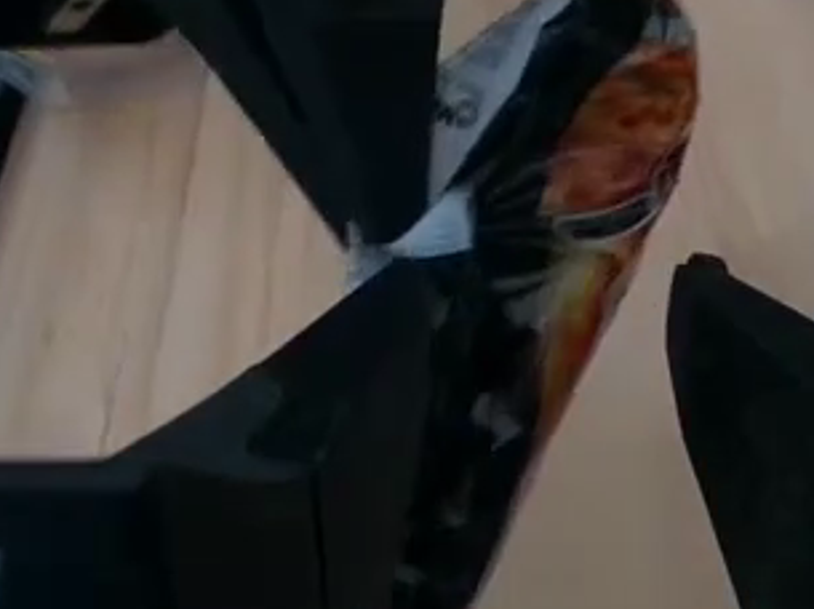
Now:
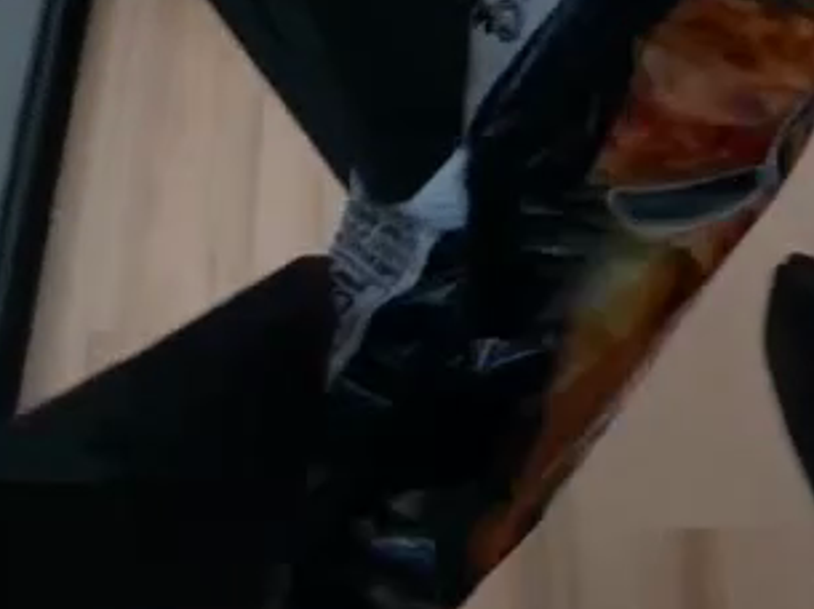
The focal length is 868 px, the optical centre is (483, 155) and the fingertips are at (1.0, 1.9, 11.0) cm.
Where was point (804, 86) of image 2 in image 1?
[669, 141]
